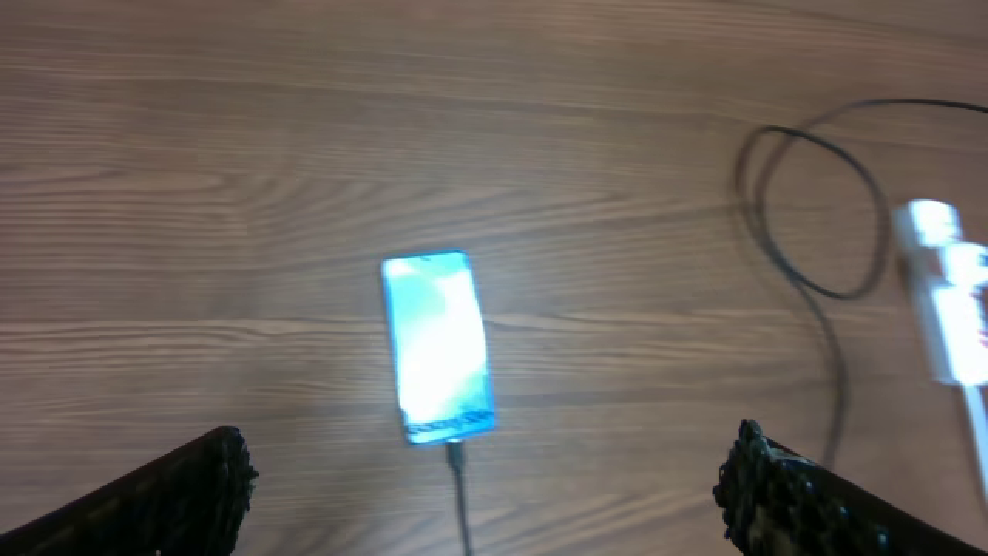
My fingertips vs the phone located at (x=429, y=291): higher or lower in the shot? The fingertips are lower in the shot.
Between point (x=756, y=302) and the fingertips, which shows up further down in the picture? The fingertips are further down in the picture.
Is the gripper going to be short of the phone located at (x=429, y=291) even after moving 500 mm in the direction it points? Nope.
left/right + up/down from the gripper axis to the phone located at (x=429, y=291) The gripper should go 56 mm to the left and 128 mm down.
